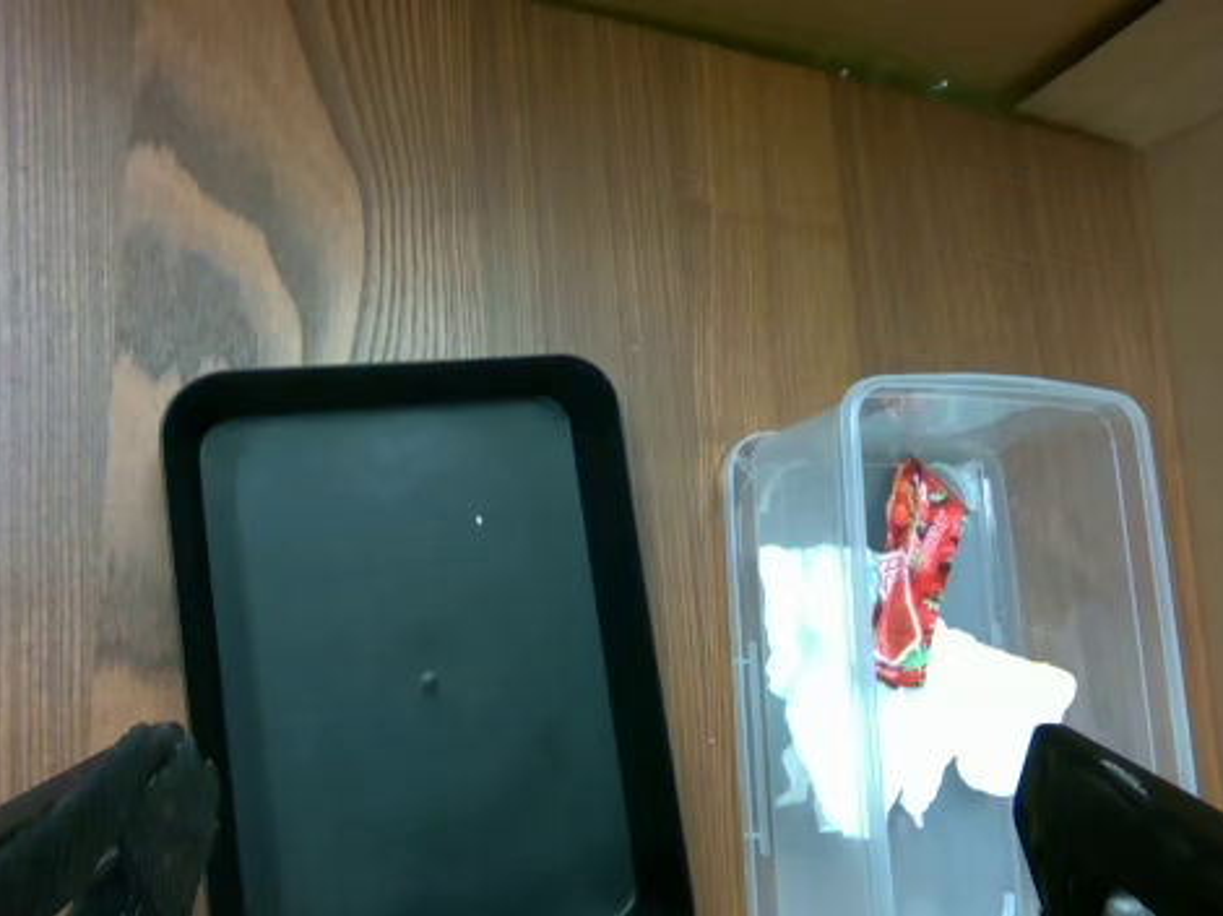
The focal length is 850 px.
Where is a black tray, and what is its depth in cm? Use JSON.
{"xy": [402, 529], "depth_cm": 37.8}
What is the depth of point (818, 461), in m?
0.381
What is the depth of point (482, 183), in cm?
41.8
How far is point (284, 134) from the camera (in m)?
0.385
